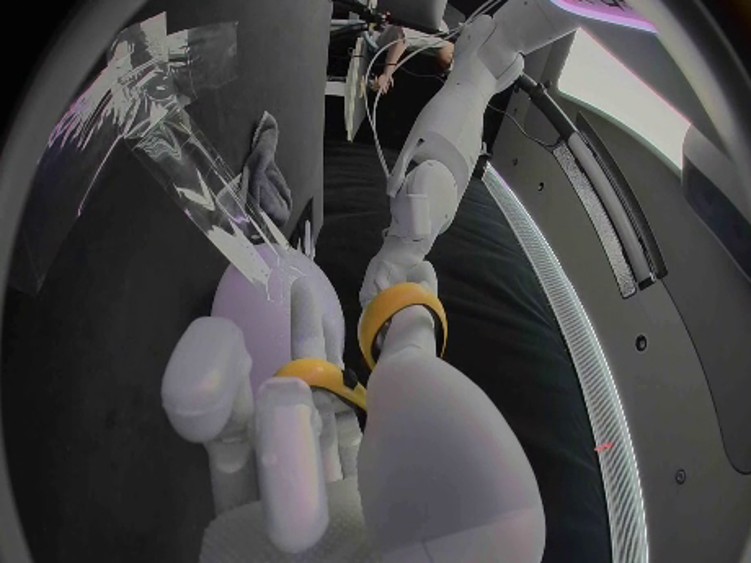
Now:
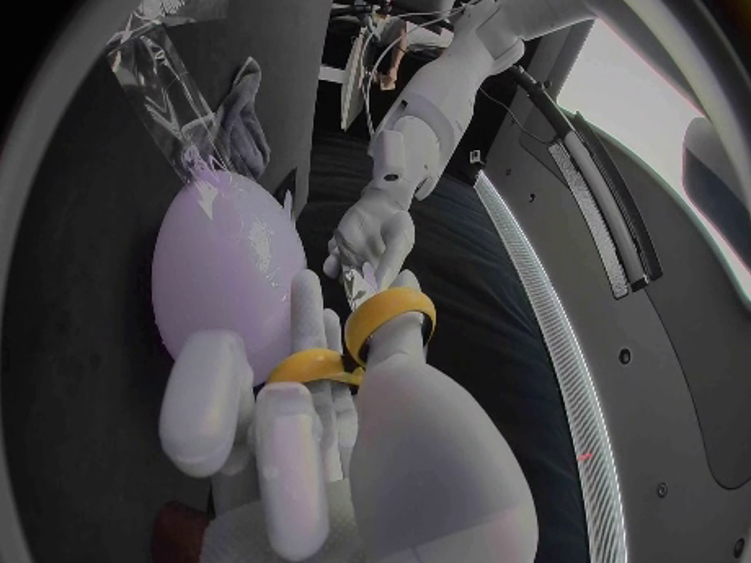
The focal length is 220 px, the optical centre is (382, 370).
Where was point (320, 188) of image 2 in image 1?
[332, 201]
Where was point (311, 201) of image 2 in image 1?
[325, 219]
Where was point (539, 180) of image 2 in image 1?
[547, 168]
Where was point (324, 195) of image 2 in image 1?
[336, 207]
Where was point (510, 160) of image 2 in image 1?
[516, 150]
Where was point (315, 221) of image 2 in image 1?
[330, 234]
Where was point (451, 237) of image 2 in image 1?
[463, 236]
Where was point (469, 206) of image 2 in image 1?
[478, 200]
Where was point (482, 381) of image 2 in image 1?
[501, 378]
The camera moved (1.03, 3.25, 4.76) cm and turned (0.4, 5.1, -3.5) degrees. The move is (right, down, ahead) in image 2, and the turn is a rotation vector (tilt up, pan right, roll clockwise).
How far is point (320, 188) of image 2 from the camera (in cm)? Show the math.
Same point in image 1: (332, 201)
Lens distortion: too large to triangulate
Depth by eye ≈ 131.6 cm
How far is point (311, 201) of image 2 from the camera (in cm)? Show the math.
Same point in image 1: (325, 219)
Lens distortion: too large to triangulate
Depth by eye ≈ 121.3 cm
